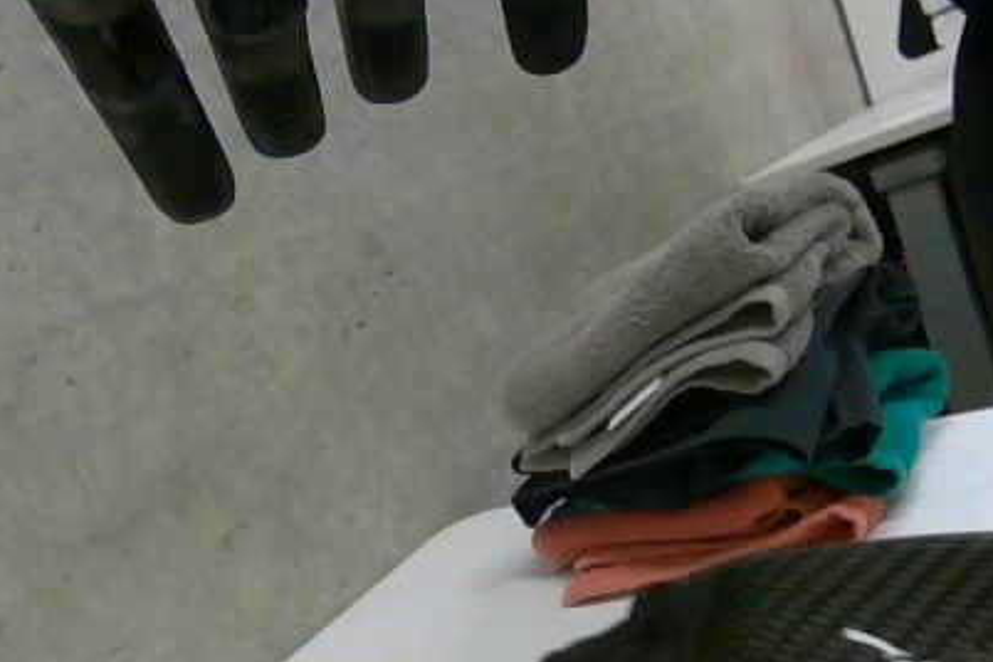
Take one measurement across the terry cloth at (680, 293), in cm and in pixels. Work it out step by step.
Physical span: about 24.6 cm
Edges: (504, 387), (860, 198)
Apparent span = sqrt((860 - 504)^2 + (387 - 198)^2) = 403 px
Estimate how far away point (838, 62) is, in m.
2.439
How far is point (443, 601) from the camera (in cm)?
74.5
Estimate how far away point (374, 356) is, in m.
0.916
